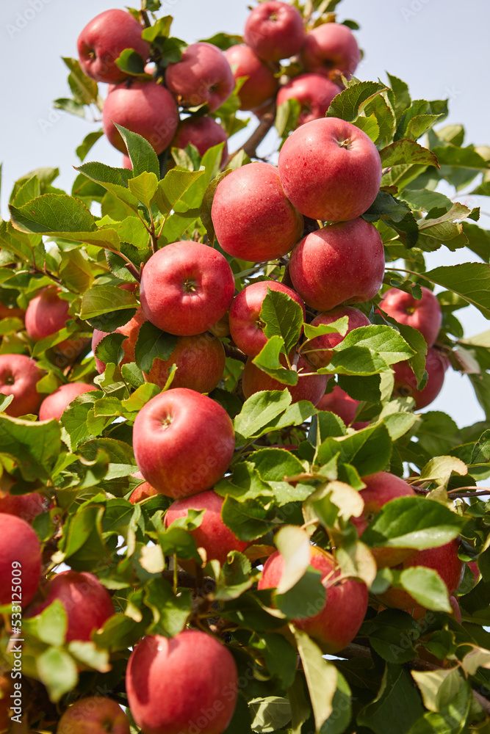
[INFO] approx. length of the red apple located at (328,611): 80 millimetres.
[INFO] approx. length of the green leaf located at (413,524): 70 millimetres.
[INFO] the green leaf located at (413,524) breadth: 36 millimetres.
